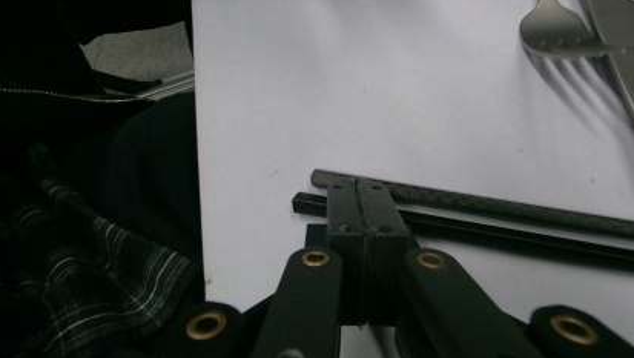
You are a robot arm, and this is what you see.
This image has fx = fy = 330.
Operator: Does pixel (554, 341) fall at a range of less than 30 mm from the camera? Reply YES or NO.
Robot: NO
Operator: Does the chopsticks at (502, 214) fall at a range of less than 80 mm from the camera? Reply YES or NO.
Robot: NO
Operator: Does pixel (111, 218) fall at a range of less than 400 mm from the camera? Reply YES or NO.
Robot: YES
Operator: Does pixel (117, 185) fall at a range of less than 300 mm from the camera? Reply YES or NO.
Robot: YES
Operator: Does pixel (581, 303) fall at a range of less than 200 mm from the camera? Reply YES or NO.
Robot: YES
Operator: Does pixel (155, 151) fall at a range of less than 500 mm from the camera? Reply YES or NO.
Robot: YES
